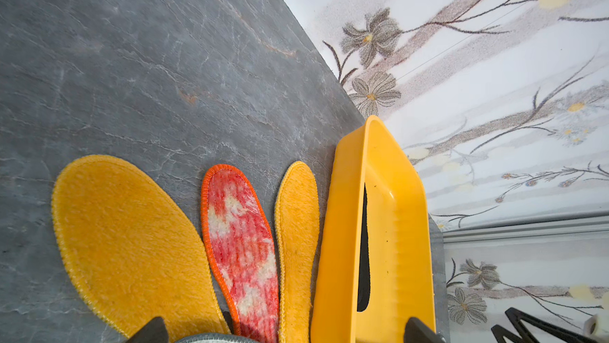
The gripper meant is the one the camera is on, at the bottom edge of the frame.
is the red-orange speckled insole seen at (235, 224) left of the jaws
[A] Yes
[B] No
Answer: A
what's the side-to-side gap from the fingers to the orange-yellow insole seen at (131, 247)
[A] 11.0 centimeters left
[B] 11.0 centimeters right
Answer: A
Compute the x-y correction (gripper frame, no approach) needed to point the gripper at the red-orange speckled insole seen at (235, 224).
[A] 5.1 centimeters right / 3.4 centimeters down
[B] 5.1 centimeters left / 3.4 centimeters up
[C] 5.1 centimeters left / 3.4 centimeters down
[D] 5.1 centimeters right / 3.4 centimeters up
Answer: C
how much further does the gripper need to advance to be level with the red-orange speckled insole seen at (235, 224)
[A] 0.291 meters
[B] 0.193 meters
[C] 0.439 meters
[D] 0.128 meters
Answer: D
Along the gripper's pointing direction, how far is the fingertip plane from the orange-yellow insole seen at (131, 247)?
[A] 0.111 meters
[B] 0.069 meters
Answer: B
